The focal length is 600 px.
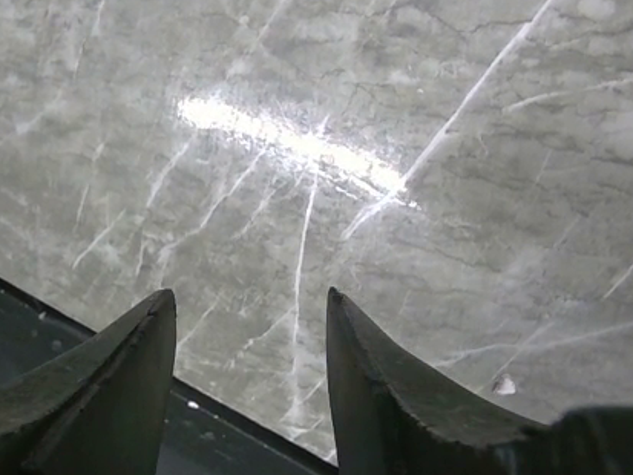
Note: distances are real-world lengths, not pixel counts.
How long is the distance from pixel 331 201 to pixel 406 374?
0.494 feet

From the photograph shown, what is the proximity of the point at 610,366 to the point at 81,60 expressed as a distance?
252 mm

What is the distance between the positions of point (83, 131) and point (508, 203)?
195 millimetres

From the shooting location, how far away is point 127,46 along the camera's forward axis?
26.0 cm

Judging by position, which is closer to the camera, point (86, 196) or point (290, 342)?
point (290, 342)

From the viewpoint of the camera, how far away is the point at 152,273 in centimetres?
28.7

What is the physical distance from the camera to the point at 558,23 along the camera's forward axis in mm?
193

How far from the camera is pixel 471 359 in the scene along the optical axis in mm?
234

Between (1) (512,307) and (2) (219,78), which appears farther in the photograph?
(2) (219,78)

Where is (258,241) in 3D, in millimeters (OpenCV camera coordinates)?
(-25, 2, 258)

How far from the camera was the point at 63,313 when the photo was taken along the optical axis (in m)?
0.321

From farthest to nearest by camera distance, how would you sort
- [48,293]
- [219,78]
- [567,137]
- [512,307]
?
[48,293]
[219,78]
[512,307]
[567,137]

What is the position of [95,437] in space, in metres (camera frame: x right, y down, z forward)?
(-0.031, 0.028, 0.082)

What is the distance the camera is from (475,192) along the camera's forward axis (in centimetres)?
21.7

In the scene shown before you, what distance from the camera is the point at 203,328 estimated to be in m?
0.283

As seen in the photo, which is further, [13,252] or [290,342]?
[13,252]

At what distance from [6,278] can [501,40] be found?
0.287 metres

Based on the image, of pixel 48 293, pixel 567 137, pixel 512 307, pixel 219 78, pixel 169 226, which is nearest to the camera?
pixel 567 137

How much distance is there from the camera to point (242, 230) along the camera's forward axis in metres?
0.260

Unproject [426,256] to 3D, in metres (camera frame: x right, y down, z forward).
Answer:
(0.041, 0.007, 0.230)

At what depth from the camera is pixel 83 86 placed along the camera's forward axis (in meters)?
0.275

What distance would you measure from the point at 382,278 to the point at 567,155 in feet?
0.262

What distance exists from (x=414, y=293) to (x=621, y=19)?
0.114 metres
